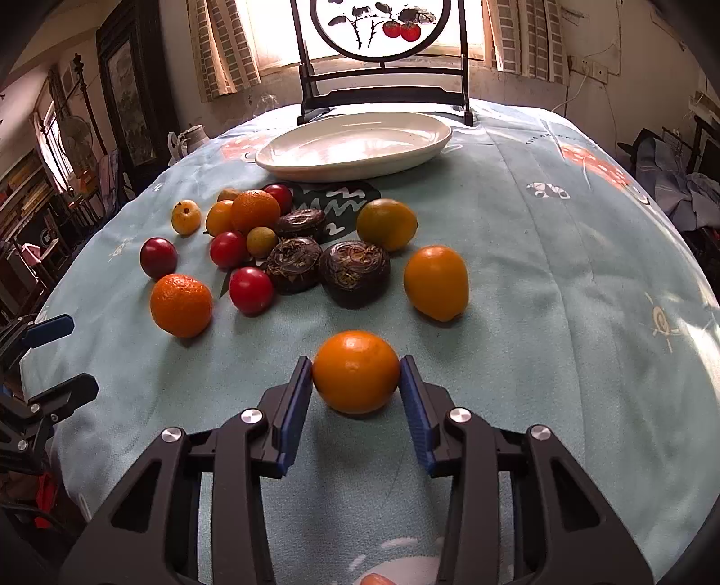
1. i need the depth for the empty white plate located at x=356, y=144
Approximately 13.9 in.
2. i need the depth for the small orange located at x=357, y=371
Approximately 4.2 in.
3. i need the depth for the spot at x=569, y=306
Approximately 5.3 in.
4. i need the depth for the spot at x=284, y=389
Approximately 3.7 in.
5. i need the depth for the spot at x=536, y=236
Approximately 7.2 in.
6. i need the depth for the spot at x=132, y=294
Approximately 8.3 in.
